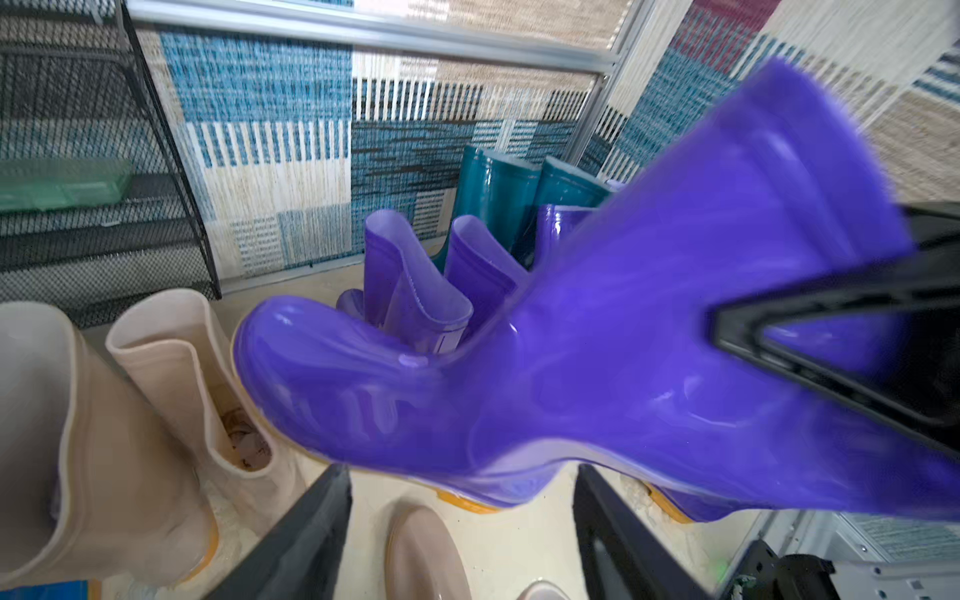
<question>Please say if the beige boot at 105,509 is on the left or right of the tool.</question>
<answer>Left.</answer>
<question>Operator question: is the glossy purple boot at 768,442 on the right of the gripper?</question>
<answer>Yes.</answer>
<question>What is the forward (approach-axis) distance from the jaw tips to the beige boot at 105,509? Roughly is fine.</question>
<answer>About 2in.</answer>
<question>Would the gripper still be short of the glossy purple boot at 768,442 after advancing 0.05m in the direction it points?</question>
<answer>No.</answer>
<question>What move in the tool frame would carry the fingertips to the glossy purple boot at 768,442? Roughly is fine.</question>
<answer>Right by 5in, down by 1in, forward by 1in.</answer>
